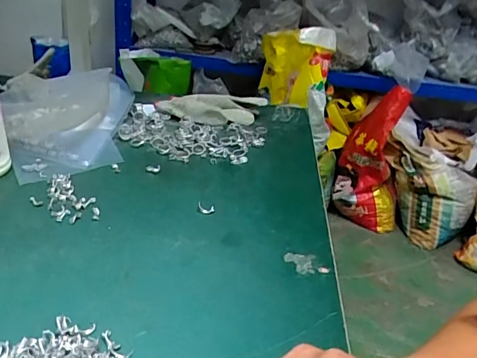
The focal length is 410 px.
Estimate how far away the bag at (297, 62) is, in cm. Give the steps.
Endpoints: (301, 28), (301, 107)
Real size: about 31.8 cm
Size in the image = 107 - 28 = 79 px
Depth = focal length * real size / size in the image = 410 * 31.8 / 79 = 165.0 cm
